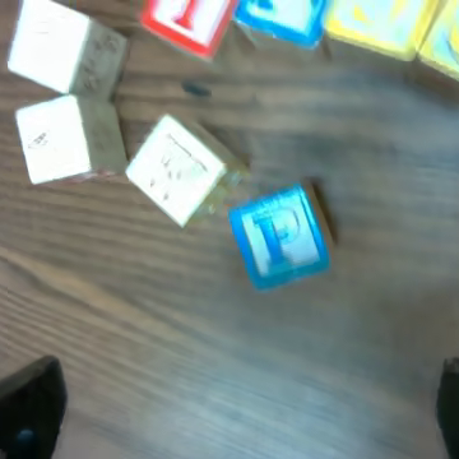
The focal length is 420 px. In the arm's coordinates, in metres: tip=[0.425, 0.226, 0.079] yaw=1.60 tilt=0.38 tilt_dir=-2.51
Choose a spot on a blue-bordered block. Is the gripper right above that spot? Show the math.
Blue-bordered block: pixel (279, 223)
Spot straight below the gripper: (293, 285)
Gap right in the image ≈ -0.001 m
Gap up in the image ≈ 0.030 m
Image right, in the arm's axes = (cos(yaw), sin(yaw)) = (cos(1.60), sin(1.60)) = (-0.029, 1.000)
Image up, in the arm's axes = (-sin(yaw), cos(yaw)) = (-1.000, -0.029)
Move = gap right × image right + gap up × image up = -0.001 × (-0.029, 1.000) + 0.030 × (-1.000, -0.029) = (-0.030, -0.002) m
Target = tip + move = (0.425, 0.226) + (-0.030, -0.002) = (0.395, 0.224) m
Distance to move = √((-0.030)² + (-0.002)²) = 0.030 m
Lined up (within 0.02 m)? 0.030 ≥ 0.02, so no
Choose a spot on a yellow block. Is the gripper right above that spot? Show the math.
Yellow block: pixel (381, 26)
Spot straight below the gripper: (293, 285)
Gap right in the image ≈ 0.031 m
Gap up in the image ≈ 0.093 m
Image right, in the arm's axes = (cos(yaw), sin(yaw)) = (cos(1.60), sin(1.60)) = (-0.029, 1.000)
Image up, in the arm's axes = (-sin(yaw), cos(yaw)) = (-1.000, -0.029)
Move = gap right × image right + gap up × image up = 0.031 × (-0.029, 1.000) + 0.093 × (-1.000, -0.029) = (-0.094, 0.028) m
Target = tip + move = (0.425, 0.226) + (-0.094, 0.028) = (0.331, 0.254) m
Distance to move = √((-0.094)² + 0.028²) = 0.098 m
Lined up (within 0.02 m)? 0.098 ≥ 0.02, so no
